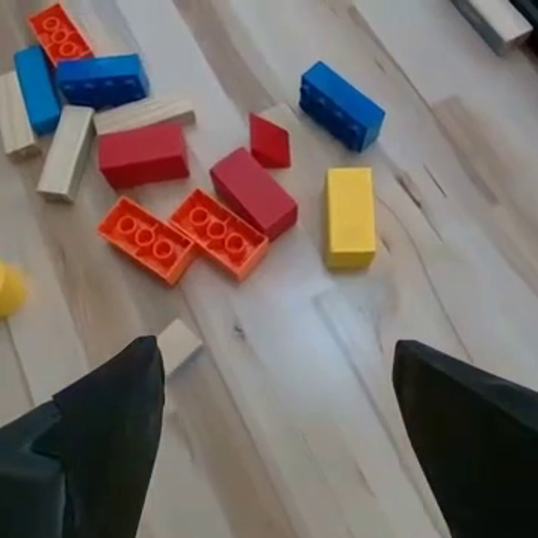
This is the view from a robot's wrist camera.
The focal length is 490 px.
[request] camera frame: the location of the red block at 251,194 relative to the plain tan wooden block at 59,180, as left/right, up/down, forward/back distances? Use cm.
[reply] right: 14.2 / down: 1.6 / back: 3.4
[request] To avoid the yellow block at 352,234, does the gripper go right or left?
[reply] left
